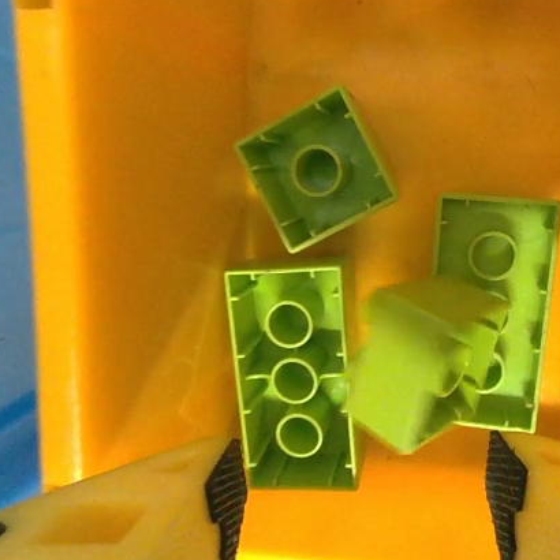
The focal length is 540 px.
Query: Does dragging the orange-yellow bin at <122, 202> leftward take it away from the middle of the image?
Result: yes
Query: Using clock directions with 12 straight ahead, is the orange-yellow bin at <122, 202> nearer 9 o'clock or 3 o'clock for someone in front of the camera facing it?
Result: 3 o'clock
Query: Moving sideways at a steady speed, the lime green brick at <426, 364> would exit the picture slowest by heading which way, left or right?
Result: left
